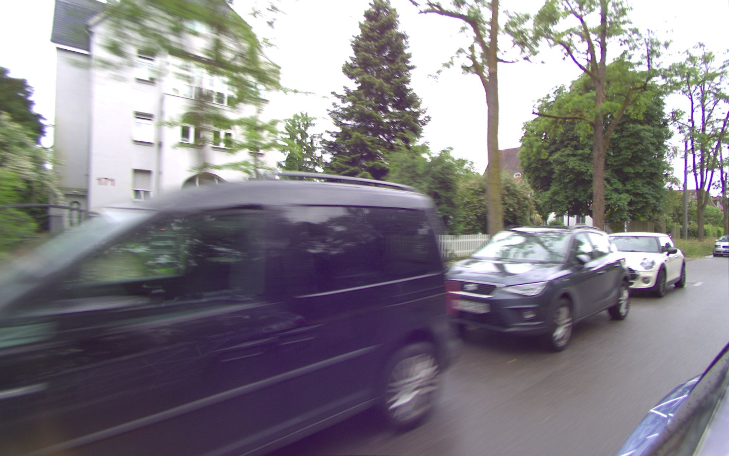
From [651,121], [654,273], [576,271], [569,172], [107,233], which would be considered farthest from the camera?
[569,172]

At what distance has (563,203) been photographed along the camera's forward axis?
96.7 feet

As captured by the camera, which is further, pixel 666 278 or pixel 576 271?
pixel 666 278

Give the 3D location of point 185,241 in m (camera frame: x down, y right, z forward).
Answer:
(0.08, -0.84, 1.83)

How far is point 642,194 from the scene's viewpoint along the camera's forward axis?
27.5 m

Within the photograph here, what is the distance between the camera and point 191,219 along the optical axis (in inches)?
75.2

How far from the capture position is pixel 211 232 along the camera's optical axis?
187 cm

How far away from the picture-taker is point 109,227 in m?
1.70

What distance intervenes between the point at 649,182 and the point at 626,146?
2.96m

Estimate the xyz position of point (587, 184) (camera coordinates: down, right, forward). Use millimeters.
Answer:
(-2861, 17488, 28871)

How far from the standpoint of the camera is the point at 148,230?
191cm

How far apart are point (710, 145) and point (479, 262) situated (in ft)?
128

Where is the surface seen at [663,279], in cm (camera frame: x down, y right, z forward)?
(121, 678, 840)

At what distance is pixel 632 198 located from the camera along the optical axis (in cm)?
2675

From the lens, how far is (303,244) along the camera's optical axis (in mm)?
2359

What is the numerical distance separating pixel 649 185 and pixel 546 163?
7.42 m

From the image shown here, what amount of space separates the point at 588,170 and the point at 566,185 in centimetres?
182

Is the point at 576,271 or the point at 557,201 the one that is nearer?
the point at 576,271

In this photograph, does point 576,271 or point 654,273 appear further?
point 654,273

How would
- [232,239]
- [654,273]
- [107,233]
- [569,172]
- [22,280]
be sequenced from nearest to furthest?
1. [107,233]
2. [232,239]
3. [22,280]
4. [654,273]
5. [569,172]

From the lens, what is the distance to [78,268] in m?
1.62

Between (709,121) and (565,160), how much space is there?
36.8 feet

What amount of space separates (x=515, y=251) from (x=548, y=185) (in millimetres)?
34711
